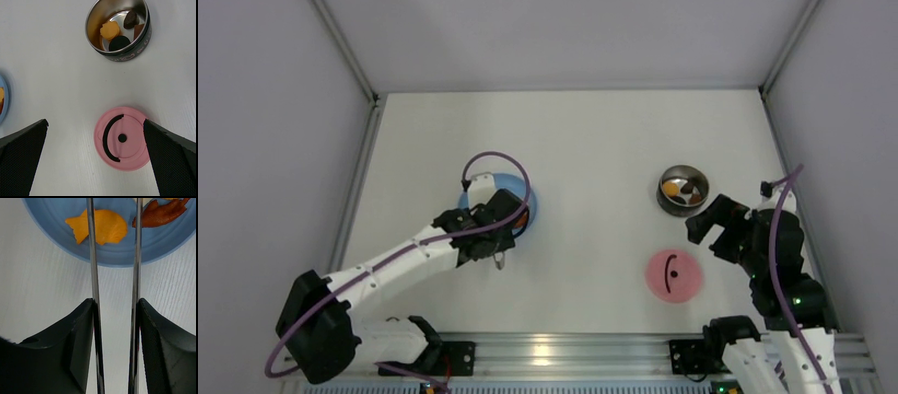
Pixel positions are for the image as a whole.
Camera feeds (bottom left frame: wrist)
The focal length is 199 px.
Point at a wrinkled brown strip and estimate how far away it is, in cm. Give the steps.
Location: (164, 212)
Opposite edges: (142, 215), (186, 209)
Size in pixels = √((186 - 142)² + (215 - 209)²) = 44 px
Real size ≈ 4.6 cm
Distance = focal length · real size / size in pixels = 199 · 4.6 / 44 = 20.8 cm
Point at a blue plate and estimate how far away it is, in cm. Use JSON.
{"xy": [45, 201], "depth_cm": 20.2}
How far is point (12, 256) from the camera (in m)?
0.221
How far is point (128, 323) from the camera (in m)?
0.247
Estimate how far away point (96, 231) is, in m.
0.203
